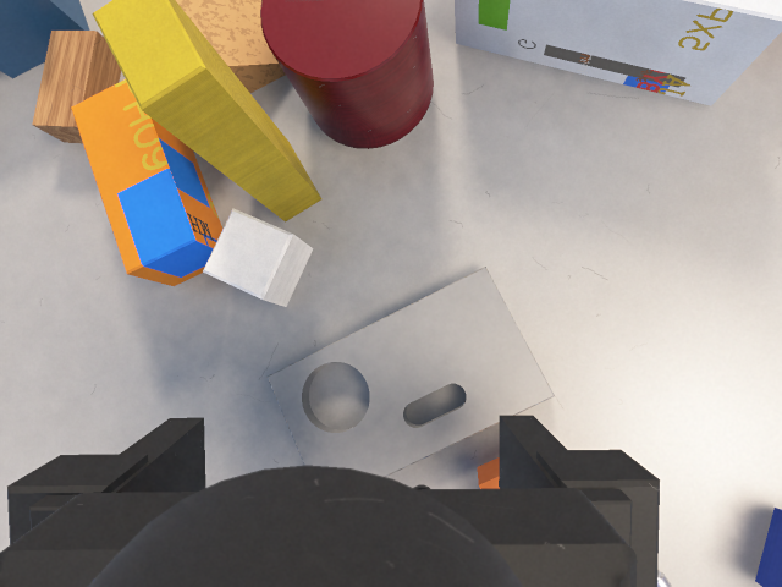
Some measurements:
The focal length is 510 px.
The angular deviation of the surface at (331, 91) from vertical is 0°.
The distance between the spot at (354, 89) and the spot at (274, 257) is 7 centimetres.
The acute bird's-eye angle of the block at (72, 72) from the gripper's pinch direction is 83°.
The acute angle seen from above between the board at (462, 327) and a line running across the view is 26°.
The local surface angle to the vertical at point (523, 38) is 0°.
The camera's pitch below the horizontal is 78°.
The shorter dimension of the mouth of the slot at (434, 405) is 1 centimetre.
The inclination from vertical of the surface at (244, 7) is 55°.
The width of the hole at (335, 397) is 3 centimetres.
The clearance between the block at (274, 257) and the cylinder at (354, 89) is 5 centimetres.
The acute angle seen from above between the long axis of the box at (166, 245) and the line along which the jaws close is 67°.
